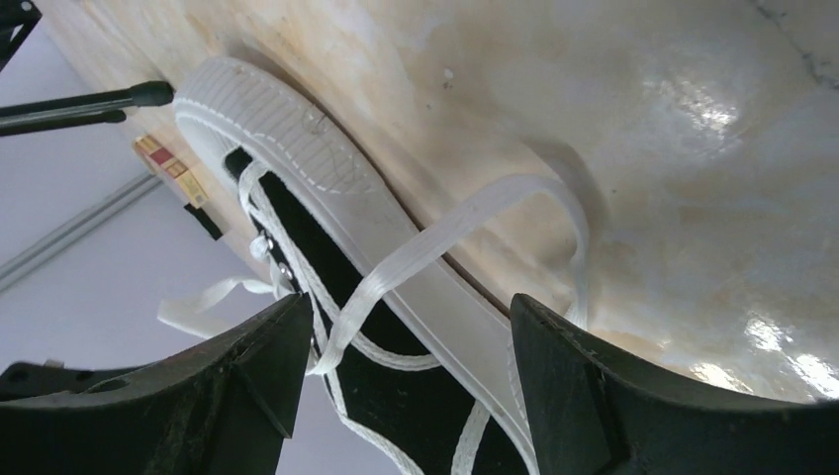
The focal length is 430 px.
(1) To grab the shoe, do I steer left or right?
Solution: Left
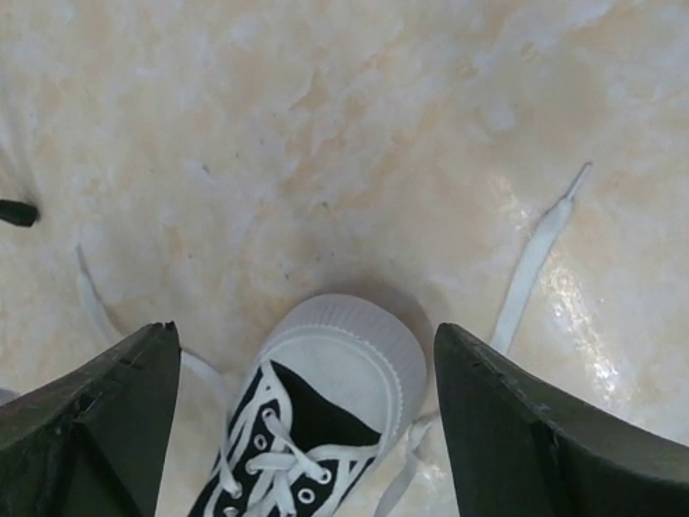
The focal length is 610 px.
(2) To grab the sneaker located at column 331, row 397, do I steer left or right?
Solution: Right
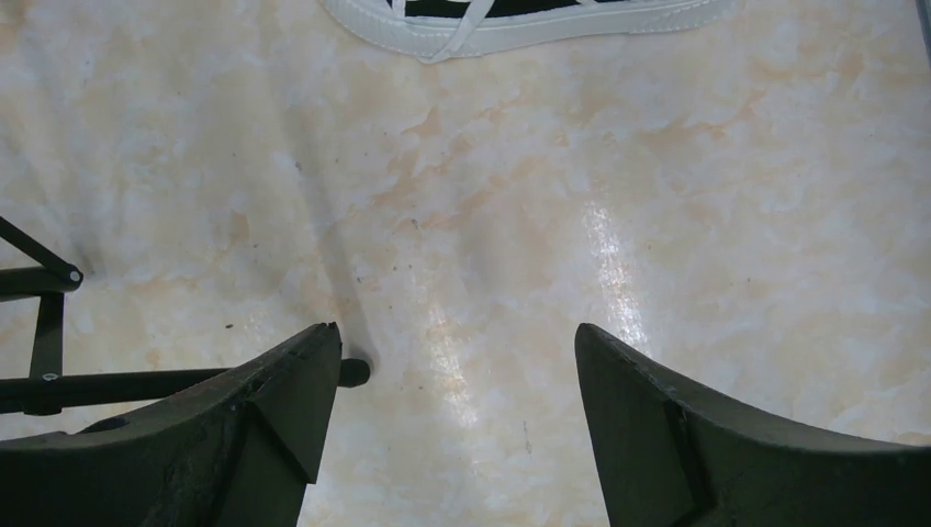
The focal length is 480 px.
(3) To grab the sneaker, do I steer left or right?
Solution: Left
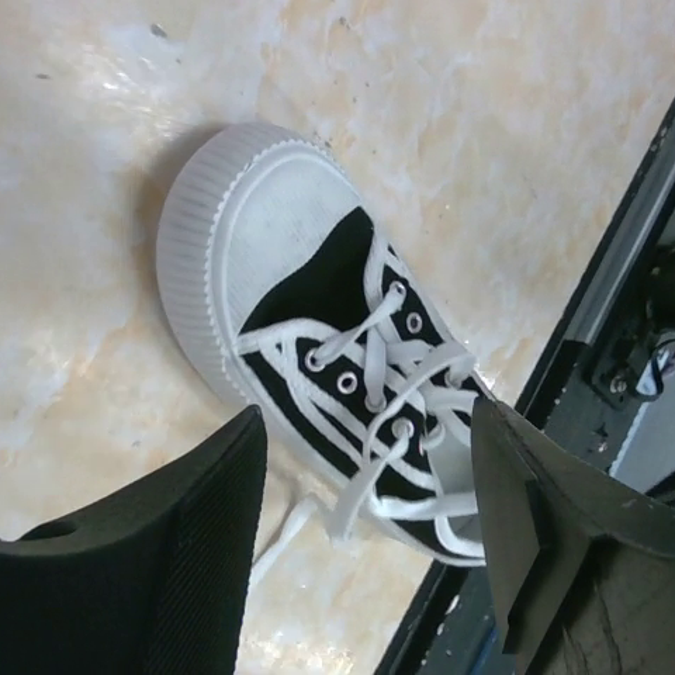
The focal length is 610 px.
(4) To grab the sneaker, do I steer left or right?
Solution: Left
